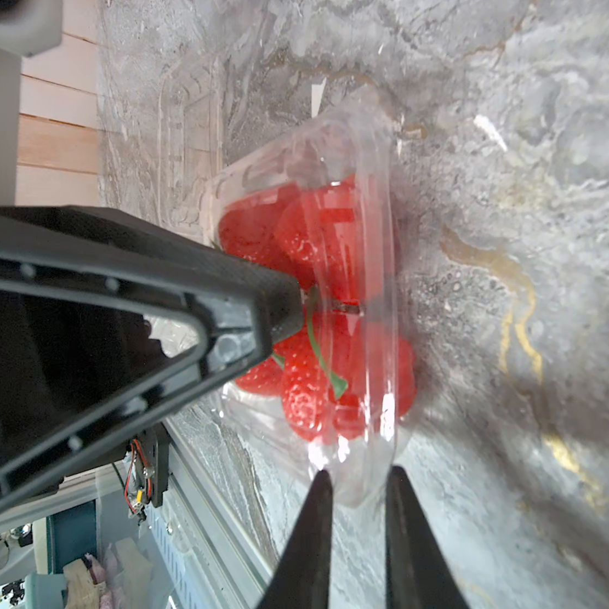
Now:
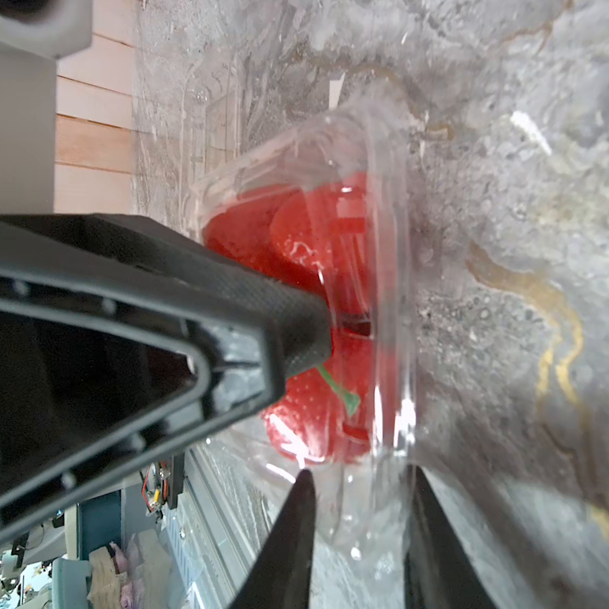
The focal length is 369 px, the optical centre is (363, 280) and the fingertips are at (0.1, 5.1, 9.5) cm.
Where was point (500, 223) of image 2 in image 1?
[467, 209]
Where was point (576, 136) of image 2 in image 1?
[526, 135]
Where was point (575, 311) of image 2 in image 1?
[529, 278]
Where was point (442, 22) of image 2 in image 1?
[413, 37]
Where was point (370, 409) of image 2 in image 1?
[361, 381]
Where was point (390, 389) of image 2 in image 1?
[378, 362]
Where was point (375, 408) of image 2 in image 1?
[365, 380]
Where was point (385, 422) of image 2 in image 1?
[375, 391]
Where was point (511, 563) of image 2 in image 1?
[484, 494]
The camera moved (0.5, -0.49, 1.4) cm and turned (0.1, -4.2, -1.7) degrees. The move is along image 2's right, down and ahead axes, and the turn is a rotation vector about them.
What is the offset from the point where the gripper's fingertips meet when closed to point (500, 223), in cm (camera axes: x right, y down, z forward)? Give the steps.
Same point in image 1: (467, 209)
Lens distortion: small, but non-square pixels can throw off triangulation
Depth by eye ≈ 9.0 cm
Right of the camera = (x − centre x) × depth ÷ focal length = (500 − 363) × 9.0 ÷ 369 = 3.3 cm
Down from the camera = (y − centre y) × depth ÷ focal length = (223 − 280) × 9.0 ÷ 369 = -1.4 cm
From the fingertips = (right, down, depth) − fingertips = (3.3, -1.4, 9.0) − (0.1, 5.1, 9.5) = (3.2, -6.5, -0.5) cm
Would the fingertips close on that exact spot? no
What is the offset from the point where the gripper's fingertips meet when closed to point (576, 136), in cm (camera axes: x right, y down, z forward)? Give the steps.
Same point in image 1: (526, 135)
Lens distortion: small
Without the rotation = (526, 135) rotated by (-0.1, 4.2, 1.7) degrees = (564, 136)
Disparity in x = 564 − 576 = -12 px
Pixels from centre = 564 − 363 = 201 px
Depth = (focal length × move right − pixels from centre × move ahead) ÷ disparity = (369 × 0.5 − 201 × 1.4) ÷ (-12) = (184.5 − 281.4) ÷ (-12) = -96.9 ÷ (-12) = 8.1 cm
Right of the camera ≈ 4.7 cm
Down from the camera ≈ -3.0 cm
From the fingertips = (right, down, depth) − fingertips = (4.7, -3.0, 8.1) − (0.1, 5.1, 9.5) = (4.6, -8.1, -1.4) cm
Would the fingertips close on that exact spot? no
